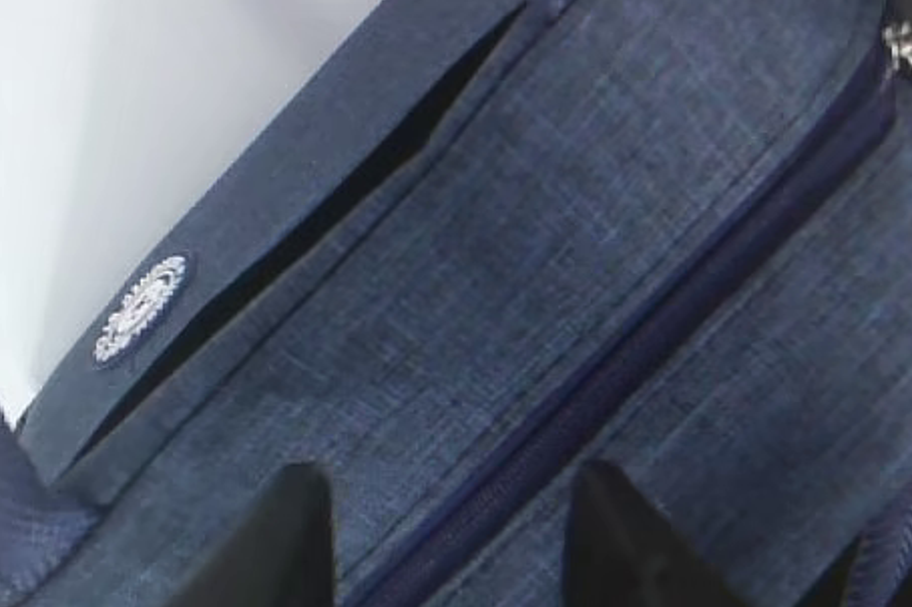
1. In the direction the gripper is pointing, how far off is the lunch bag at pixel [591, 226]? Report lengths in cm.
Approximately 5.2 cm
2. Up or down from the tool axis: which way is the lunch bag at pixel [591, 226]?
Up
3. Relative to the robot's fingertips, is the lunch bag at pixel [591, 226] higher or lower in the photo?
Higher
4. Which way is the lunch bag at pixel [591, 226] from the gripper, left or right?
Right
